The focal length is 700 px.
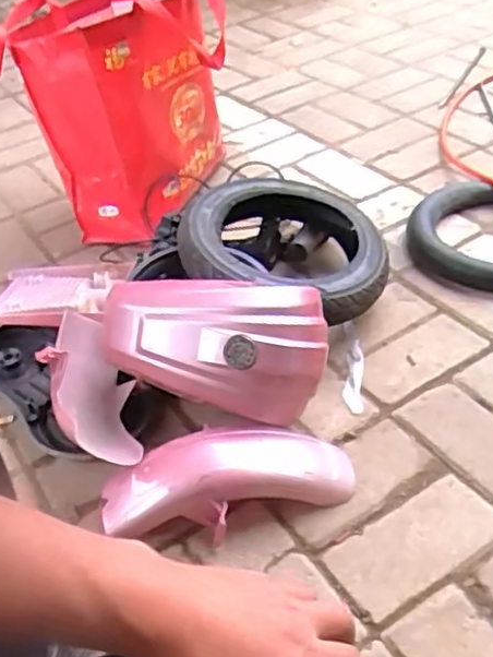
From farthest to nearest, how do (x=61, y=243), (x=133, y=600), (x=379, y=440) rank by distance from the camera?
(x=61, y=243)
(x=379, y=440)
(x=133, y=600)

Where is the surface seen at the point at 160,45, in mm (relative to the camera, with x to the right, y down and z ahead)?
(-125, -413, 1028)

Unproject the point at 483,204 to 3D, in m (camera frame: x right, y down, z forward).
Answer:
(0.384, -0.200, 1.159)

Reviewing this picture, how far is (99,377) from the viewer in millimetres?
895

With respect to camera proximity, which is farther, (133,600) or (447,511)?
(447,511)

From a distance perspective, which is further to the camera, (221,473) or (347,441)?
(347,441)

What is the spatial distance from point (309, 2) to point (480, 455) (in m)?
1.741

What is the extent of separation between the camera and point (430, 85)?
61.06 inches

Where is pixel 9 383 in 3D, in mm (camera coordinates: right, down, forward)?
(-324, 75, 947)

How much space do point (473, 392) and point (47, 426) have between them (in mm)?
530

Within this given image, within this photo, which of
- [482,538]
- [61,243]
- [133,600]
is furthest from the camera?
[61,243]

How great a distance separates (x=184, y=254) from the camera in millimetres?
949

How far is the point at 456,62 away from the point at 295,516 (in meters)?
1.283

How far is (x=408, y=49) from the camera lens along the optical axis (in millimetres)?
1707

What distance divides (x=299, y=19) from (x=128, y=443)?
1.602 meters

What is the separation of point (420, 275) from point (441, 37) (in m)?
0.969

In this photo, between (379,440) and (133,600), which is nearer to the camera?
(133,600)

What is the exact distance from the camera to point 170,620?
12.85 inches

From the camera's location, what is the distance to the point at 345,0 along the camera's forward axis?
2.035 metres

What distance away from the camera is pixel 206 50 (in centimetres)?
104.8

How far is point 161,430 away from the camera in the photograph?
88.5 centimetres

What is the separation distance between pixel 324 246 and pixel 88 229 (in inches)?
15.86

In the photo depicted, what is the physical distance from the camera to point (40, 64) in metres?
1.049
